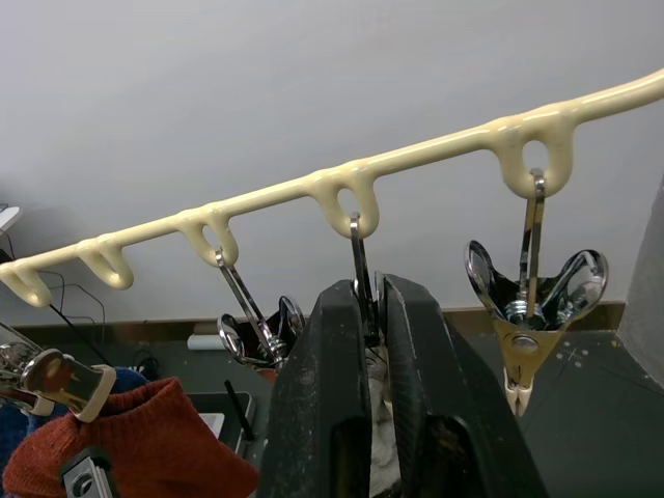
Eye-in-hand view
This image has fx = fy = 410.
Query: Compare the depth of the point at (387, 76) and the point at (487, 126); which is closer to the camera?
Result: The point at (487, 126).
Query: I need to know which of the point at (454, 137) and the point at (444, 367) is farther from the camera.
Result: The point at (454, 137).
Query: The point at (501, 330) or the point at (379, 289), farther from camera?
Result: The point at (501, 330).
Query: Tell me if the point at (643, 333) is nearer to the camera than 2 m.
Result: Yes.
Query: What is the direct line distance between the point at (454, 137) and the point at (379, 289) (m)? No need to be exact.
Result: Roughly 0.04 m.
